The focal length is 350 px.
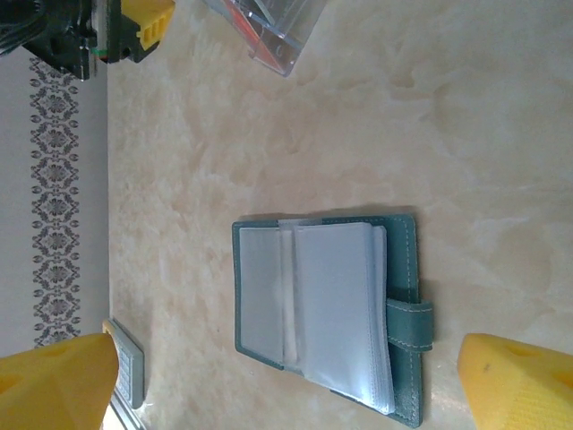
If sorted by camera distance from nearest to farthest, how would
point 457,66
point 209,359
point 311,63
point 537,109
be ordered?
point 537,109, point 457,66, point 311,63, point 209,359

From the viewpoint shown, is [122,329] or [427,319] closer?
[427,319]

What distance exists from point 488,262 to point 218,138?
9.42 inches

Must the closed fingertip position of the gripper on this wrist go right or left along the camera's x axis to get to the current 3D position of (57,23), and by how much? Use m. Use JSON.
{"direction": "left", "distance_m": 0.121}

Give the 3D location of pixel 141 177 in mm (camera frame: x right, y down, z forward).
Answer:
(-195, -55, 472)

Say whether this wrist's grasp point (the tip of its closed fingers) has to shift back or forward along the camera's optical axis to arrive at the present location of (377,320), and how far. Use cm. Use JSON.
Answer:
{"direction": "forward", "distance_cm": 8.1}

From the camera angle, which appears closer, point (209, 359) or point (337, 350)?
point (337, 350)

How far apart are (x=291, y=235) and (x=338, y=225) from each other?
4.5 cm

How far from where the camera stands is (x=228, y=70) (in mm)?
300

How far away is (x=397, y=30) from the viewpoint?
17.7 cm

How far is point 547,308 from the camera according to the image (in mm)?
132

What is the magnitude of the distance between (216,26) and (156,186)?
0.203 m

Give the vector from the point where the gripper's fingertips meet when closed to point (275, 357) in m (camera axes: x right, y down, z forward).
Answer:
(-0.009, 0.062, 0.152)

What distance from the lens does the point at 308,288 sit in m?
0.216

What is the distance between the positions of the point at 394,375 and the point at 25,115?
2.242 ft

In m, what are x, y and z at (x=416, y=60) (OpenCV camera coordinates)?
(0.063, -0.077, 0.170)

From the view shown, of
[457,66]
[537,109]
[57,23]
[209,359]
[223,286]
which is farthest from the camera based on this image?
[209,359]

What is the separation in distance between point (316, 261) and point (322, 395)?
0.088 m

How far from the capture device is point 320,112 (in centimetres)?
21.9

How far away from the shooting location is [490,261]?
0.481ft

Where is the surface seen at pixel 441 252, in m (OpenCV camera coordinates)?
(0.072, 0.015, 0.163)

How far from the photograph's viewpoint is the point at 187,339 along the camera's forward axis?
37.4 centimetres

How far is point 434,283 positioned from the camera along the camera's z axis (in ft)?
0.543

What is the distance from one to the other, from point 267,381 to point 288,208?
13.4 cm

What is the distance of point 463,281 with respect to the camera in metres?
0.155

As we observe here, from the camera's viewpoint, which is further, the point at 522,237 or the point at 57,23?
the point at 57,23

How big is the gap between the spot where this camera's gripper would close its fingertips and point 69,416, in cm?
5.1
